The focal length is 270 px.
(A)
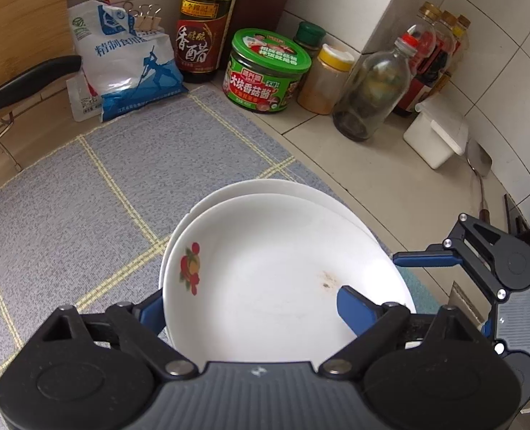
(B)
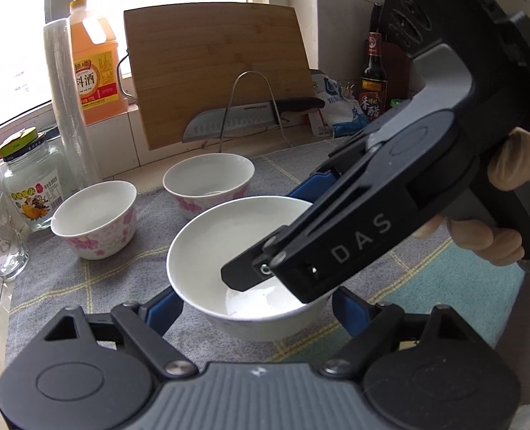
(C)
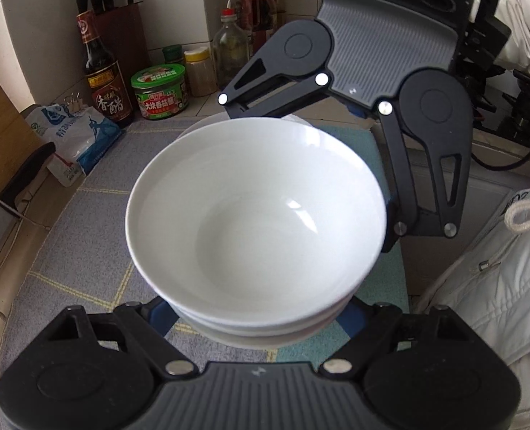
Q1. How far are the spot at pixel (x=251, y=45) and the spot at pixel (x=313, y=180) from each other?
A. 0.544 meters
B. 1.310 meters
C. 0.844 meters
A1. A.

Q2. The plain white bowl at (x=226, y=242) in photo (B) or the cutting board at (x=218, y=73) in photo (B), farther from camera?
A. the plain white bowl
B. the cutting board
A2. B.

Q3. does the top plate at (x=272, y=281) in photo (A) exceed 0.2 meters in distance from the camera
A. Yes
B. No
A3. B.

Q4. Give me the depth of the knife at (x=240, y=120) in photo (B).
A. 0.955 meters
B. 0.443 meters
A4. B.

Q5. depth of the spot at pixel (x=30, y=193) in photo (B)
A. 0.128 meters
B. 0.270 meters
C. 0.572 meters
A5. B.

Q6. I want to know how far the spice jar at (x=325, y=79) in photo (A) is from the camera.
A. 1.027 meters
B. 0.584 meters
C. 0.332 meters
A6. C.

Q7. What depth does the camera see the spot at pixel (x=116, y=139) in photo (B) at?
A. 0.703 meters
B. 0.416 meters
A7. B.

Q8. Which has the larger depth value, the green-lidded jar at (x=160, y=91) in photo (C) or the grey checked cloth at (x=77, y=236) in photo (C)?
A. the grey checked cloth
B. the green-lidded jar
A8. B.

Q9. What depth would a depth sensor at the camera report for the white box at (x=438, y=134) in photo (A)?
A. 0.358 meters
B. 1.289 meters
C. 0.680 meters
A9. A.

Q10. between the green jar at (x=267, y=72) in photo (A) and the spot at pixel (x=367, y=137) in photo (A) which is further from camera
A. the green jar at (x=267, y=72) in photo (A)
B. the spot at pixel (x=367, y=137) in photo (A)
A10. B.

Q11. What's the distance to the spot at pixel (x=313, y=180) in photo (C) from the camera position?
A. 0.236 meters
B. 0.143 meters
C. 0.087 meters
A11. B.

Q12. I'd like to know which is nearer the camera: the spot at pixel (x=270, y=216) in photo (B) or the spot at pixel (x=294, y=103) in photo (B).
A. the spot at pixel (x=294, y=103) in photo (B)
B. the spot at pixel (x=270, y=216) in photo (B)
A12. B.

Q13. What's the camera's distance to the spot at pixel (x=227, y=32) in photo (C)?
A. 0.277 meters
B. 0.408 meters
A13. B.

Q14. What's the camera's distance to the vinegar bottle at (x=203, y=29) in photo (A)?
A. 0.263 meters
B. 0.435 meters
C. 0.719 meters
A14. A.

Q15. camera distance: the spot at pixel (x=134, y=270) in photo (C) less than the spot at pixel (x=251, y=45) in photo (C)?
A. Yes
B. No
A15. A.

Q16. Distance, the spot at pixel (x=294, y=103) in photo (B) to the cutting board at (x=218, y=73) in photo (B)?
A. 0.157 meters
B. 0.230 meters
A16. A.

